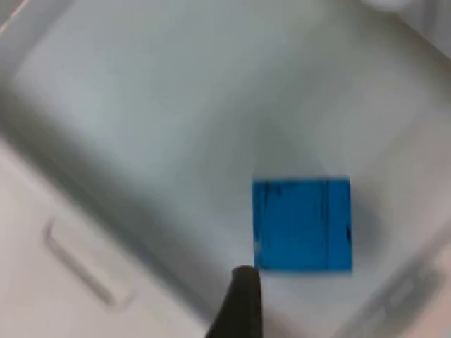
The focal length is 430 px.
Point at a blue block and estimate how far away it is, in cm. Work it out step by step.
Position in the image: (301, 215)
Edge pixels: (254, 226), (351, 224)
Apparent span = sqrt((351 - 254)^2 + (226 - 224)^2) = 97 px
Actual span ≈ 4.8 cm
Distance from the camera = focal length * actual span / apparent span = 430 * 4.8 / 97 = 21.3 cm
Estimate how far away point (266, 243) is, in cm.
21.6
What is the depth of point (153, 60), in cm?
28.1
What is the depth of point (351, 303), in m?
0.276
